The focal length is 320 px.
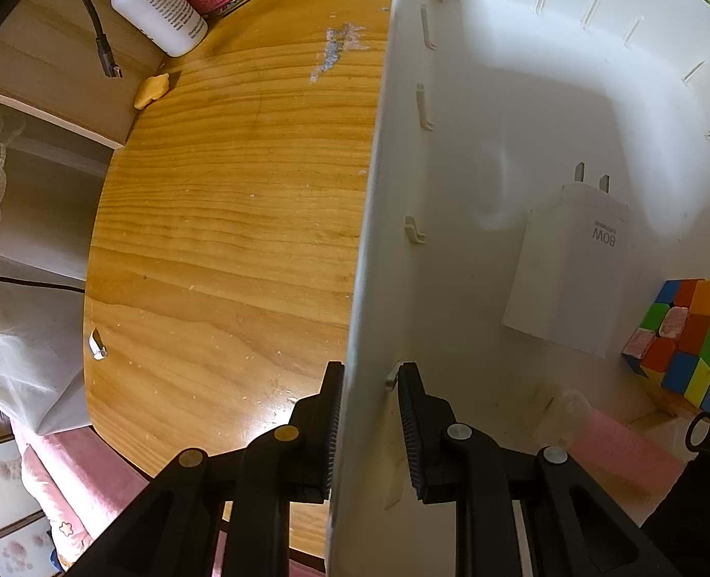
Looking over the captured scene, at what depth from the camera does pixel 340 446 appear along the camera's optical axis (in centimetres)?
7.9

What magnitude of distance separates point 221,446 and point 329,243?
0.130m

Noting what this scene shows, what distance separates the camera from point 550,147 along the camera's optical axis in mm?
122

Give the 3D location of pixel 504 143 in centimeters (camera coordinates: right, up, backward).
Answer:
(7.0, 6.9, -12.7)

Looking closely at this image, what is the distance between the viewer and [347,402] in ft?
0.266

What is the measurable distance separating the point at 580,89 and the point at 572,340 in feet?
0.484

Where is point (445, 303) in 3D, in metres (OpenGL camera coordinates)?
(0.039, -0.006, -0.131)

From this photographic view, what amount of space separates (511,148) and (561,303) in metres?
0.086

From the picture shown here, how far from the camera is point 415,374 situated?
102 mm

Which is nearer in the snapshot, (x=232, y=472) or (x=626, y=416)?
(x=232, y=472)

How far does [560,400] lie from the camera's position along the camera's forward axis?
0.097 m

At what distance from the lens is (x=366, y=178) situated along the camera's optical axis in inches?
5.59

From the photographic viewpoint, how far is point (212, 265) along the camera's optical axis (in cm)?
15.6

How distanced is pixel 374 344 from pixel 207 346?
10.5 centimetres

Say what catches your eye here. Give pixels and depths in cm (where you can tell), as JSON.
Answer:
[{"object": "colour cube", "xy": [690, 340]}, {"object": "pink tube", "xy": [619, 441], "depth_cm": 8.5}, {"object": "white charger", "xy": [567, 267], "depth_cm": 7.8}, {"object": "white bin", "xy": [367, 257], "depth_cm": 8.5}]

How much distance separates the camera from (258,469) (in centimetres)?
6.2

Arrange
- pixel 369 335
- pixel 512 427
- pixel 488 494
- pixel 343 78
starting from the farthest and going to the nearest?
pixel 343 78 > pixel 512 427 > pixel 369 335 > pixel 488 494

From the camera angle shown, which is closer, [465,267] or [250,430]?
[465,267]
